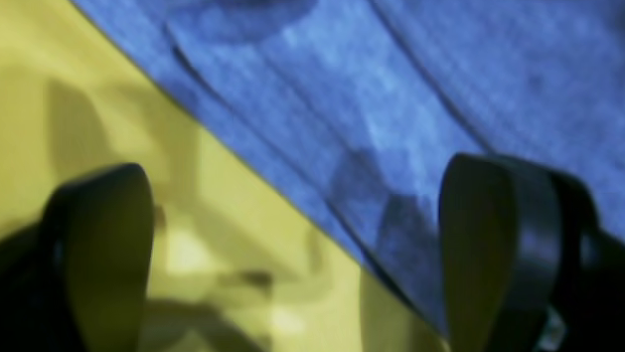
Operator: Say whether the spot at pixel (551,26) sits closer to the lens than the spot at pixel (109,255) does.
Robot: No
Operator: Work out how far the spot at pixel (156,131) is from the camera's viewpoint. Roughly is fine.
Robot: Approximately 0.14 meters
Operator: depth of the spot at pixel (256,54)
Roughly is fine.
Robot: Approximately 0.13 meters
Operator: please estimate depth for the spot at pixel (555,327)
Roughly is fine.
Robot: Approximately 0.08 meters
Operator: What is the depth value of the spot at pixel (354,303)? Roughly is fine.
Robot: Approximately 0.14 meters
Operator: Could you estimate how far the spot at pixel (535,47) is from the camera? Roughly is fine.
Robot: Approximately 0.13 meters
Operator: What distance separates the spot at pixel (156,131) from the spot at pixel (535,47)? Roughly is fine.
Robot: Approximately 0.09 meters
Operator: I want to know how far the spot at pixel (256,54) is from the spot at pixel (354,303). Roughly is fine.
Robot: Approximately 0.07 meters
